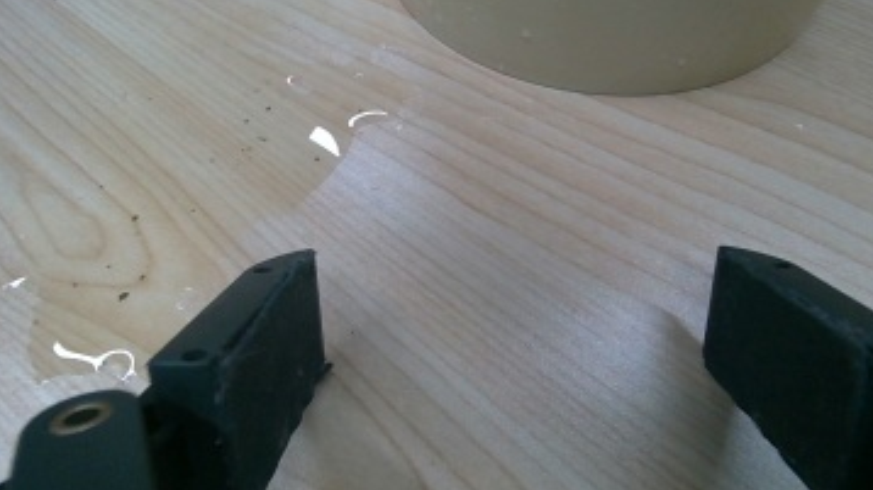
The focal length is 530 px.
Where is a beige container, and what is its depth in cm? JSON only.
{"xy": [593, 20], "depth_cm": 11.8}
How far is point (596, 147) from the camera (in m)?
0.129
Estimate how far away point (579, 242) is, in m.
0.116
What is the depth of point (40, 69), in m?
0.141
